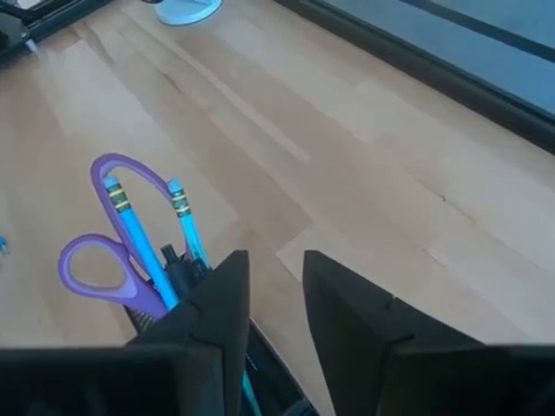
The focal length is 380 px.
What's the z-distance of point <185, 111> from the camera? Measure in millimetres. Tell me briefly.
Estimated at 428 millimetres.
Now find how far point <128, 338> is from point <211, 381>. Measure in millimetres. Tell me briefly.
Approximately 276 millimetres.
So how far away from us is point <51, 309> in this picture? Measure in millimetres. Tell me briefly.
315 millimetres from the camera.
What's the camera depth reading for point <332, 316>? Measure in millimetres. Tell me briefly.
Around 82 millimetres.
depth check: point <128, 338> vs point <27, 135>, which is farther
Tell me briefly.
Probably point <27, 135>.
